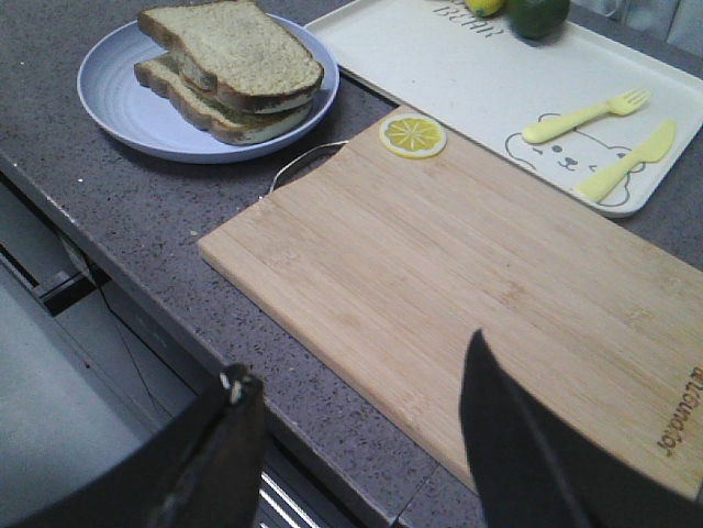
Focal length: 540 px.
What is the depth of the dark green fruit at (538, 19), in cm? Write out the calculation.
Actual size ≈ 5.6 cm
Edges: (510, 19), (564, 19)
Apparent size = 564 - 510 = 54 px
Depth = focal length × actual size / apparent size = 540 × 5.6 / 54 = 56.0 cm
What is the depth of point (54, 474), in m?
1.054
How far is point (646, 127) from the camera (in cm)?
52.6
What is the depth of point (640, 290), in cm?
37.9
